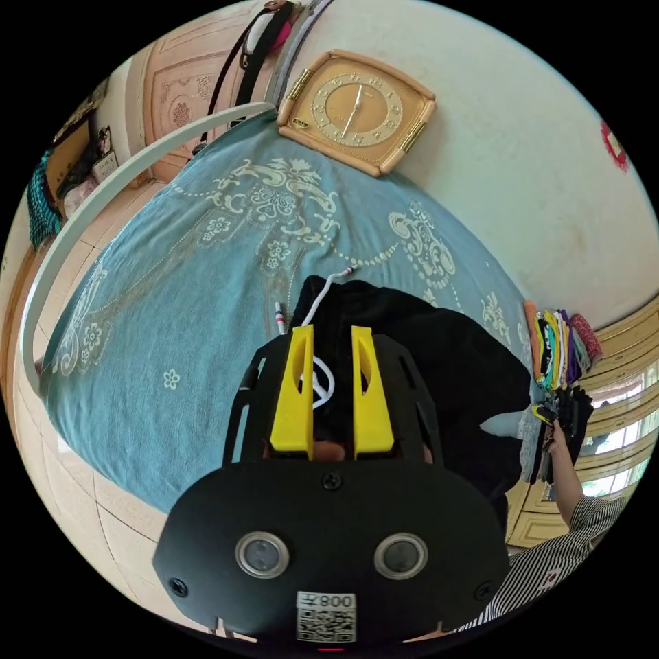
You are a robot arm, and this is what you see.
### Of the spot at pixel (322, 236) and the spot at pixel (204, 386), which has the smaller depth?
The closer one is the spot at pixel (204, 386).

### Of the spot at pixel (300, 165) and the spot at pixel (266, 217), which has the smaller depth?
The closer one is the spot at pixel (266, 217).

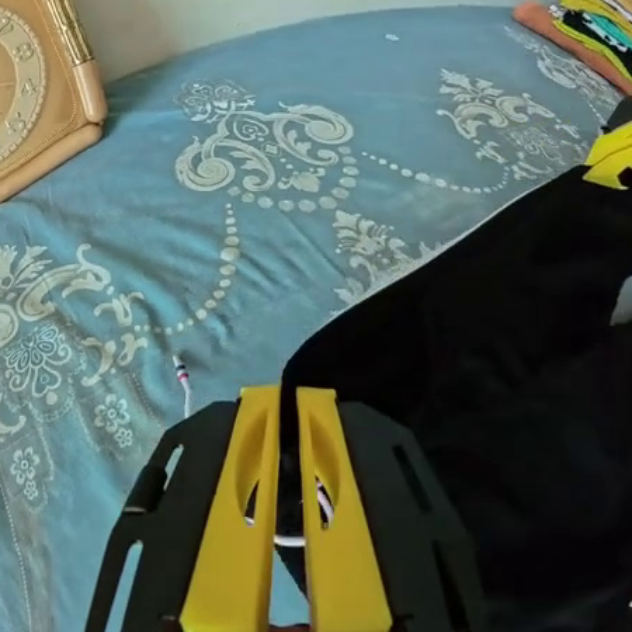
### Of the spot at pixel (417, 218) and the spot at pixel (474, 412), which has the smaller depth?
The closer one is the spot at pixel (474, 412).

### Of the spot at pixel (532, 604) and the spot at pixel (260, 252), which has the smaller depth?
The closer one is the spot at pixel (532, 604).

